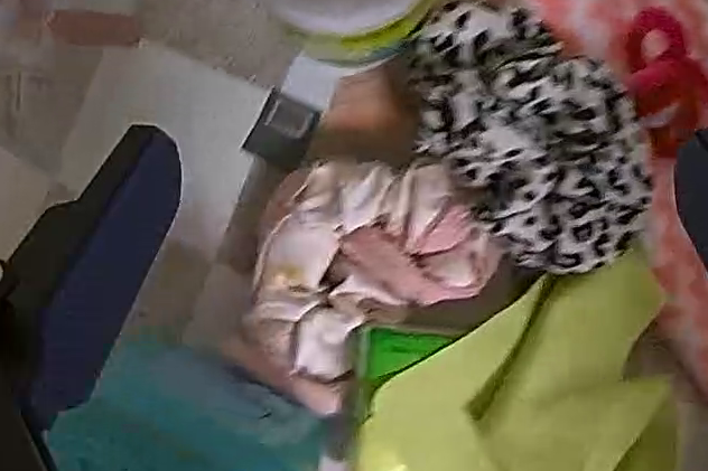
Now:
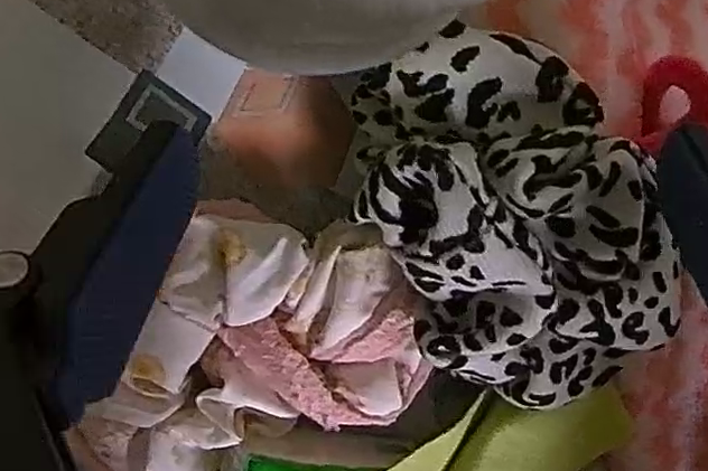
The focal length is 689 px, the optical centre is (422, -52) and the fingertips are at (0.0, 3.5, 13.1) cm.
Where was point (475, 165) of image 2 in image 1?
[477, 78]
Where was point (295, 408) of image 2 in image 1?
[399, 294]
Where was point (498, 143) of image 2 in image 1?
[492, 66]
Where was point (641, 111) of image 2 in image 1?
[626, 54]
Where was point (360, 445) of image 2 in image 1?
[450, 314]
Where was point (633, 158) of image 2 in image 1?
[583, 65]
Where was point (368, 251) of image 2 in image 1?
[432, 166]
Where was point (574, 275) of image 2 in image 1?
[564, 150]
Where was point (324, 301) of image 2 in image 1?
[407, 206]
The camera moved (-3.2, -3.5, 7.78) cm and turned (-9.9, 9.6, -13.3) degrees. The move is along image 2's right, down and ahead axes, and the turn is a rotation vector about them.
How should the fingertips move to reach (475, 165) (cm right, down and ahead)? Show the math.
In image 1: (477, 78)
Lens distortion: small
Corrected for the turn = (477, 78) rotated by (9.9, -9.6, 13.3) degrees = (345, -46)
Disparity in y = -46 − 165 = -211 px
Pixels from centre = -46 − (-52) = 6 px
Depth = (focal length × move down − pixels from centre × move ahead) / disparity = (689 × (-3.5) − 6 × 7.78) / (-211) = (-2411.5 − 46.68) / (-211) = -2458.18 / (-211) = 11.7 cm
Right of the camera = (x − centre x) × depth / focal length = (475 − 422) × 11.7 / 689 = 0.9 cm
Down from the camera = (y − centre y) × depth / focal length = (165 − (-52)) × 11.7 / 689 = 3.7 cm
Offset = (right, down, depth) − fingertips = (0.9, 3.7, 11.7) − (0.0, 3.5, 13.1) = (0.9, 0.2, -1.4) cm
Between the fingers? yes
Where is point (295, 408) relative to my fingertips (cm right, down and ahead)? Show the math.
In image 1: (399, 294)
Lens distortion: too large to triangulate
Depth ≈ 12.4 cm
Right of the camera ≈ -2.8 cm
Down from the camera ≈ 10.1 cm
Offset = (right, down, depth) − fingertips = (-2.8, 10.1, 12.4) − (0.0, 3.5, 13.1) = (-2.8, 6.6, -0.7) cm
Between the fingers? no
